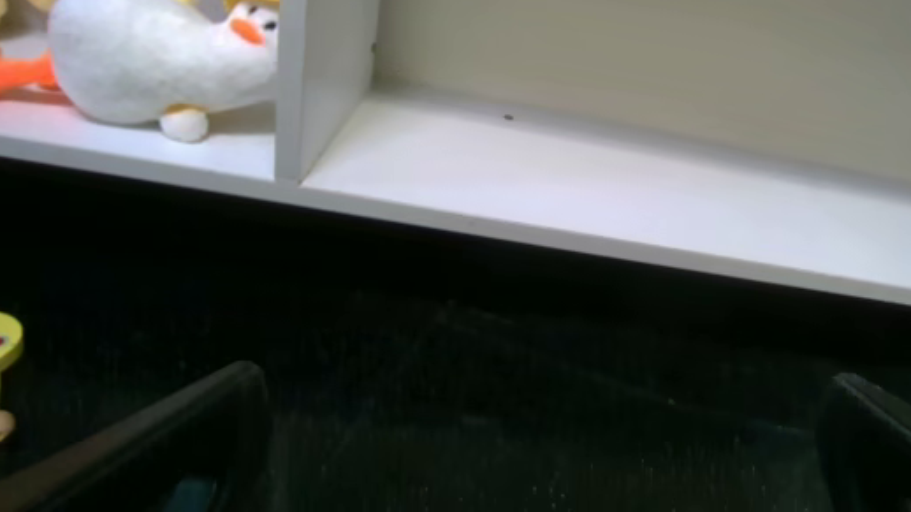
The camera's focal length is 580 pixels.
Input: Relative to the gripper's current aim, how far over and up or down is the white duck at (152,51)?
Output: 19.6cm to the left, 0.5cm up.
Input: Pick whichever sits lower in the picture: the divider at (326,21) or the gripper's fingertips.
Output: The gripper's fingertips.
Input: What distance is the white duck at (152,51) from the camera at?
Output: 28.0cm.
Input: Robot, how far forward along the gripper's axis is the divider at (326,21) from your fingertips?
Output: 22.4cm.
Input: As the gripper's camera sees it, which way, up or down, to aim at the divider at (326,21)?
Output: Up.
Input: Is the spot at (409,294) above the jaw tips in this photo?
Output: Yes.
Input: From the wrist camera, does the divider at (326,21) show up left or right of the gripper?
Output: Left.
